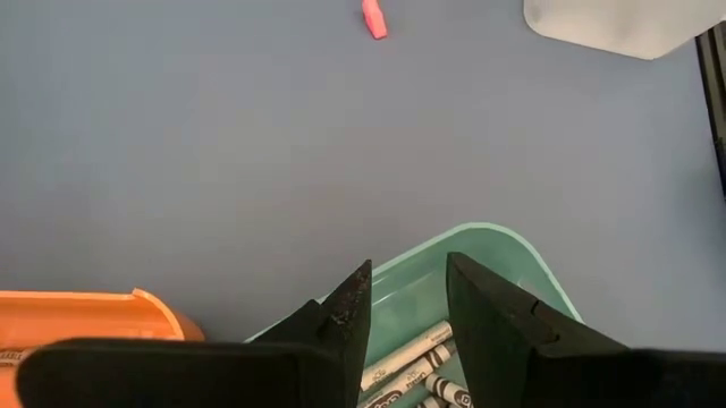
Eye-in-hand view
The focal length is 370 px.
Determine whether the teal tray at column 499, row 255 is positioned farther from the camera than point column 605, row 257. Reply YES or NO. NO
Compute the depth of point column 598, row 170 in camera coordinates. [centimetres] 24
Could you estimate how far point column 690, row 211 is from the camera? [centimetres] 24
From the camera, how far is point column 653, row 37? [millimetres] 250
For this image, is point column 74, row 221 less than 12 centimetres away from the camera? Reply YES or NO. NO
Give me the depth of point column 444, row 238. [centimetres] 15
